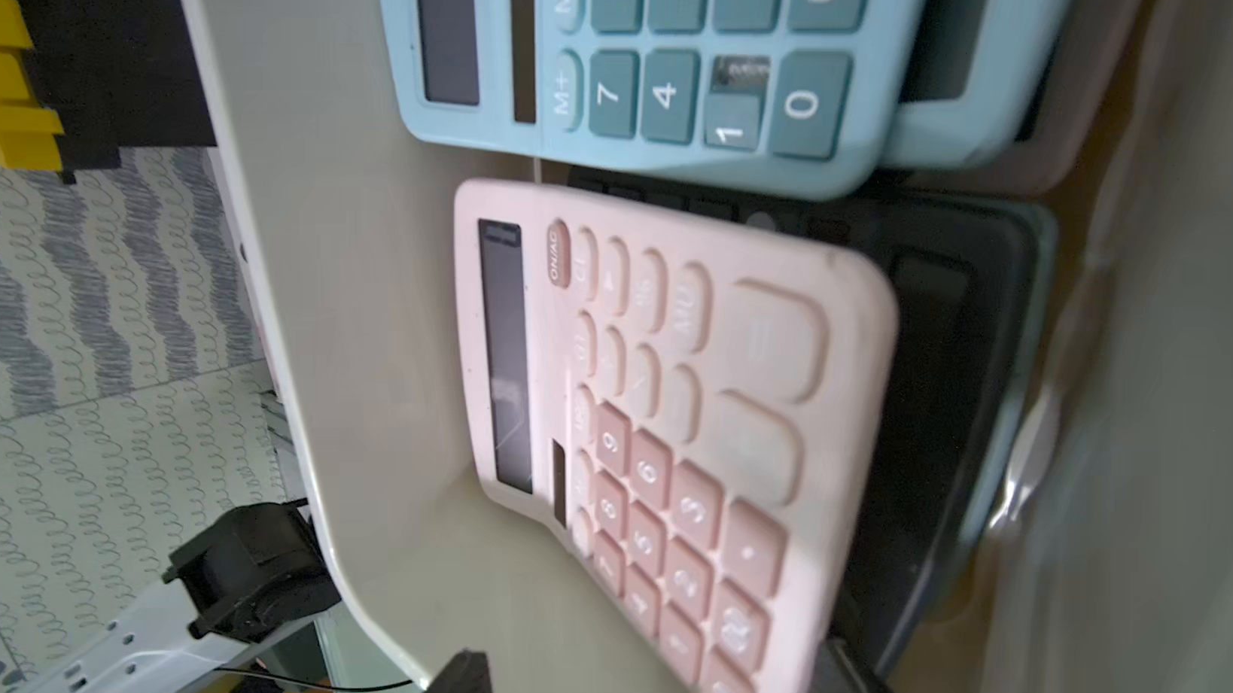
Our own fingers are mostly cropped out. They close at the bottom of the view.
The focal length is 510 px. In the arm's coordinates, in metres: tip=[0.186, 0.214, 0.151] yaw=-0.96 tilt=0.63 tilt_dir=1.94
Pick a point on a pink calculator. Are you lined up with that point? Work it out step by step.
Pink calculator: at (680, 348)
Spot straight below the gripper: (723, 584)
Error right in the picture ≈ -0.017 m
Error up in the picture ≈ 0.049 m
Picture right, in the arm's axes = (cos(yaw), sin(yaw)) = (cos(-0.96), sin(-0.96)) = (0.574, -0.819)
Picture up, in the arm's axes = (-sin(yaw), cos(yaw)) = (0.819, 0.574)
Move = error right * picture right + error up * picture up = -0.017 * (0.574, -0.819) + 0.049 * (0.819, 0.574) = (0.030, 0.042) m
New position = tip + move = (0.186, 0.214) + (0.030, 0.042) = (0.216, 0.256) m
Distance to move = sqrt(0.030^2 + 0.042^2) = 0.052 m
Lined up (within 0.02 m)? 0.052 >= 0.02, so no
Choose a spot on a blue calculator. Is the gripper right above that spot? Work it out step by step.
Blue calculator: at (689, 63)
Spot straight below the gripper: (723, 584)
Error right in the picture ≈ -0.024 m
Error up in the picture ≈ 0.106 m
Picture right, in the arm's axes = (cos(yaw), sin(yaw)) = (cos(-0.96), sin(-0.96)) = (0.574, -0.819)
Picture up, in the arm's axes = (-sin(yaw), cos(yaw)) = (0.819, 0.574)
Move = error right * picture right + error up * picture up = -0.024 * (0.574, -0.819) + 0.106 * (0.819, 0.574) = (0.073, 0.080) m
New position = tip + move = (0.186, 0.214) + (0.073, 0.080) = (0.259, 0.294) m
Distance to move = sqrt(0.073^2 + 0.080^2) = 0.108 m
Lined up (within 0.02 m)? 0.108 >= 0.02, so no
